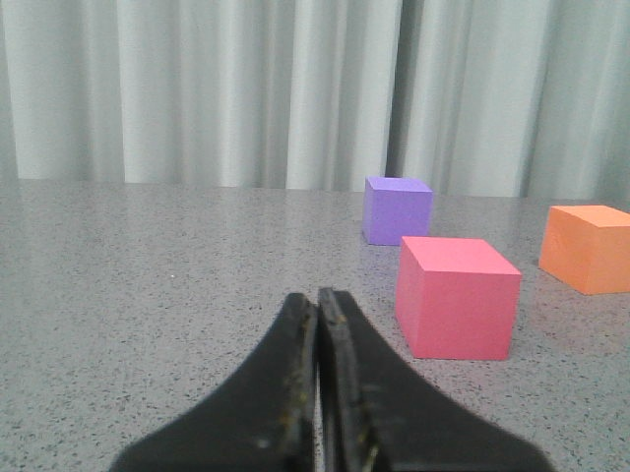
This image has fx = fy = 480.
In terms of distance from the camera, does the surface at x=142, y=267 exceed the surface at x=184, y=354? Yes.
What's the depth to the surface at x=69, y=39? About 686 millimetres.
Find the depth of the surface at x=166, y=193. About 656 millimetres.
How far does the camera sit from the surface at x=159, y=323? About 330 millimetres.
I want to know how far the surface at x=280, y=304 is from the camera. About 366 millimetres.
